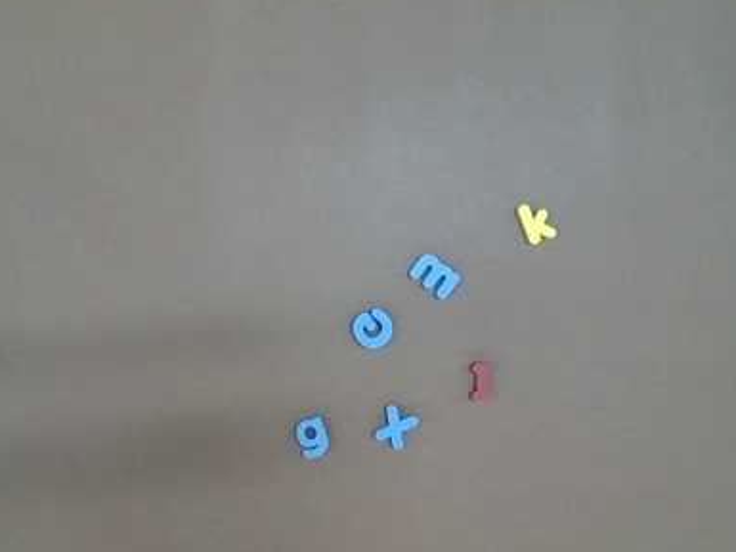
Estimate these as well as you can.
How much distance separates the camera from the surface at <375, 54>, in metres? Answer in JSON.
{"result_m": 0.601}
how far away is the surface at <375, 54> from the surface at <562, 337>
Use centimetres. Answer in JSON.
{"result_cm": 27.5}
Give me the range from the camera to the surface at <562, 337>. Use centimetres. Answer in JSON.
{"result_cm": 62.3}
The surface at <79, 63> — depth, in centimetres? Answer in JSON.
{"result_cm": 58.2}
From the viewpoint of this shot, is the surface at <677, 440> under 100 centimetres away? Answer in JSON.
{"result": true}
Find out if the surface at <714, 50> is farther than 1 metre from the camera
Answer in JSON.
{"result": false}
